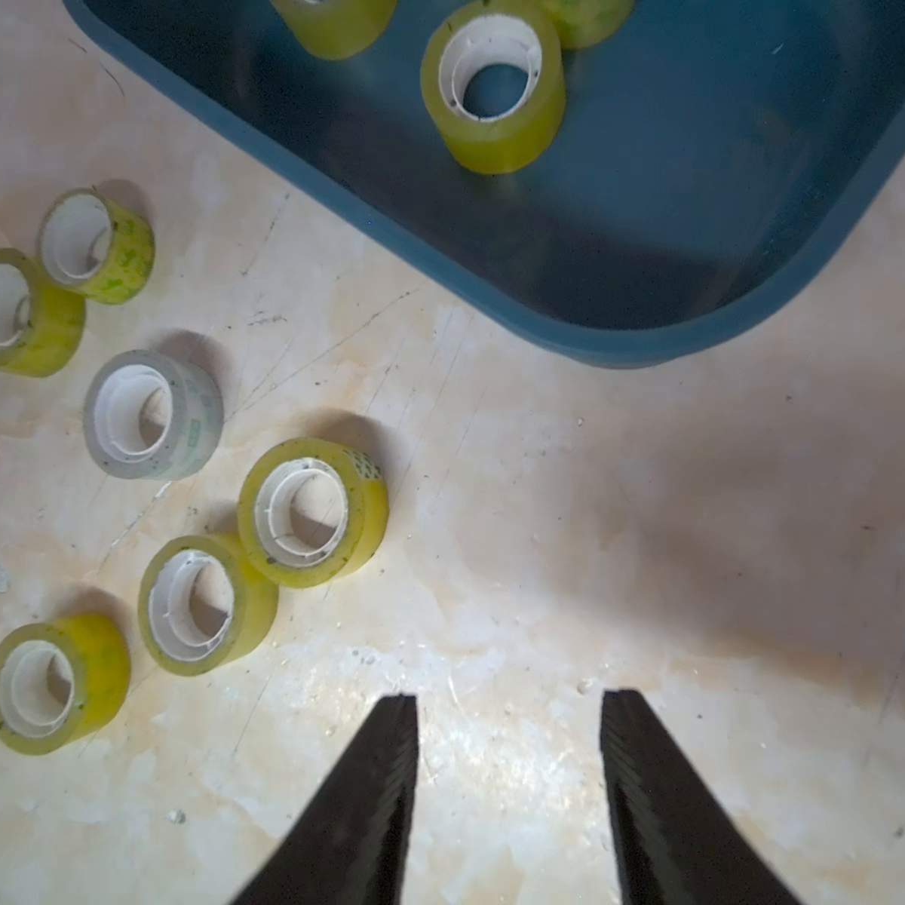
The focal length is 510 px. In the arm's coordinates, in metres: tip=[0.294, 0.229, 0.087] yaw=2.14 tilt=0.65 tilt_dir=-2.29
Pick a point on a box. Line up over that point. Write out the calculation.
Box: at (714, 194)
Where the gripper would land: (549, 647)
Gap right in the picture: about 0.059 m
Gap up in the picture: about 0.142 m
Picture right, in the arm's axes = (cos(yaw), sin(yaw)) = (cos(2.14), sin(2.14)) = (-0.539, 0.842)
Picture up, in the arm's axes = (-sin(yaw), cos(yaw)) = (-0.842, -0.539)
Move = gap right * picture right + gap up * picture up = 0.059 * (-0.539, 0.842) + 0.142 * (-0.842, -0.539) = (-0.151, -0.027) m
New position = tip + move = (0.294, 0.229) + (-0.151, -0.027) = (0.143, 0.202) m
Distance to move = sqrt((-0.151)^2 + (-0.027)^2) = 0.153 m
Lined up to begin with (within 0.02 m)? 0.153 >= 0.02, so no
